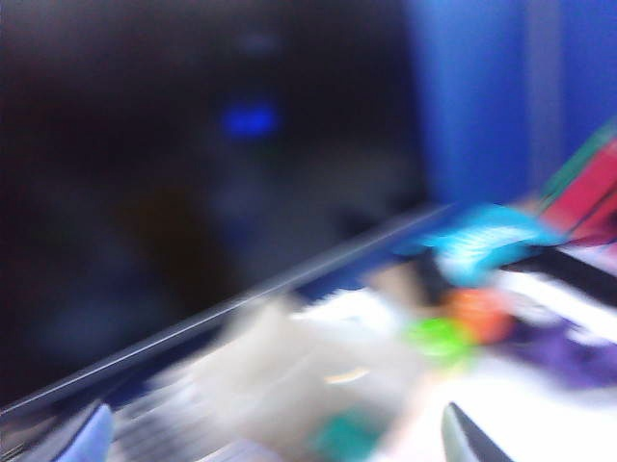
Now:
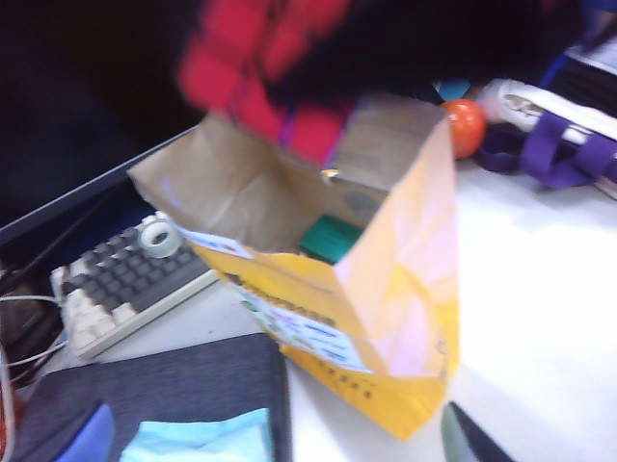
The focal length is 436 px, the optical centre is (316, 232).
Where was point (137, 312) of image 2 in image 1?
out of view
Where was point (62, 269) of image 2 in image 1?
hidden
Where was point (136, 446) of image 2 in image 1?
out of view
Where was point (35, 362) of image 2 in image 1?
out of view
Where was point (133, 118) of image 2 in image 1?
[176, 299]
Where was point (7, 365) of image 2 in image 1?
out of view
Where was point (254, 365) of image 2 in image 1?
out of view
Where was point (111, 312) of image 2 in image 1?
out of view
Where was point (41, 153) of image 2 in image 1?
[92, 327]
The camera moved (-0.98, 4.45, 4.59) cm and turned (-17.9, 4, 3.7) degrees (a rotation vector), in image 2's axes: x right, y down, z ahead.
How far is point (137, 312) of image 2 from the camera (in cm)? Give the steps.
In image 1: out of view, so can't triangulate
Depth ≈ 50.6 cm
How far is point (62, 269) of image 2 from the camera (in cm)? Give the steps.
In image 1: hidden, so can't triangulate
Depth ≈ 55.4 cm
